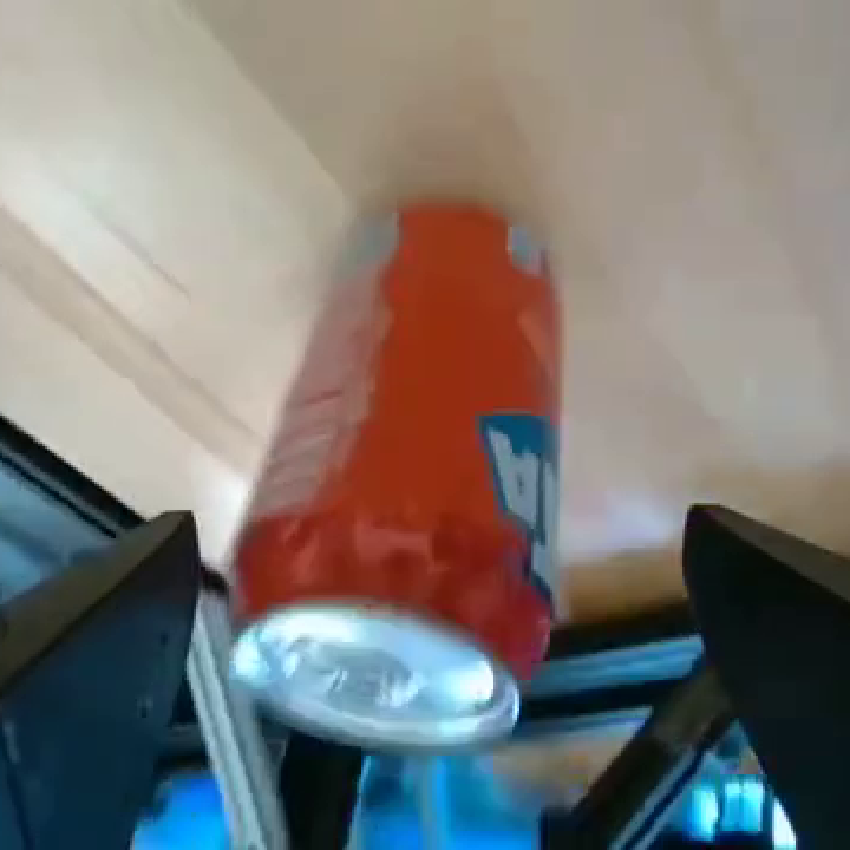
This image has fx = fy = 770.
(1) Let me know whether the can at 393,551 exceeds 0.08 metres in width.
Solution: No.
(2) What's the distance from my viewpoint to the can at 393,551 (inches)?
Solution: 4.3 inches.
